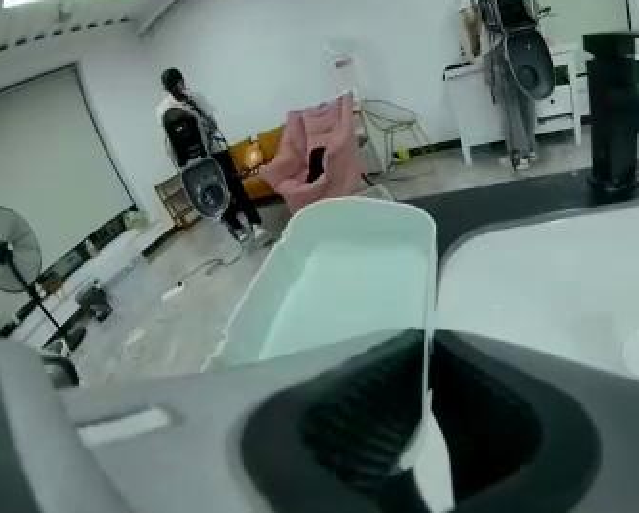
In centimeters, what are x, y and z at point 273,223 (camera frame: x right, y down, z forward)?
(-43.2, -29.4, 281.7)

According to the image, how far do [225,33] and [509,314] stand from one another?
3.840 metres

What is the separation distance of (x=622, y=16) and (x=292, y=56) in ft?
10.771

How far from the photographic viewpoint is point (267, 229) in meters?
2.769

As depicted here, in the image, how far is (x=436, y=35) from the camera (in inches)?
74.29

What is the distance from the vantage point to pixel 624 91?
136mm

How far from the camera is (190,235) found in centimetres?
371.9

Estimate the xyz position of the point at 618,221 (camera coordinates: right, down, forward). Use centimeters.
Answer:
(28.7, -1.8, 18.4)

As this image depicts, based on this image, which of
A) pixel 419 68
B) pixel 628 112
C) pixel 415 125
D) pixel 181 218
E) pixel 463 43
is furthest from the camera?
pixel 181 218

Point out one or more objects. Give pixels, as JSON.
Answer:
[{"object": "tray", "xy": [315, 283]}]

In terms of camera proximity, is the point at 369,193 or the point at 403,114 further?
the point at 403,114

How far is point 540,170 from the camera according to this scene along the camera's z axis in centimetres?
148.2

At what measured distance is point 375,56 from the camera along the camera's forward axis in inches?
88.93

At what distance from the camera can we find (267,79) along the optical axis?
9.613ft

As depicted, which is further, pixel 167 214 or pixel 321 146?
pixel 167 214

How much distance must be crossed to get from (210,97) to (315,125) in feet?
6.854

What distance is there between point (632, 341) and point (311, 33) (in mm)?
3184

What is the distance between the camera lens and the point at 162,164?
158.64 inches
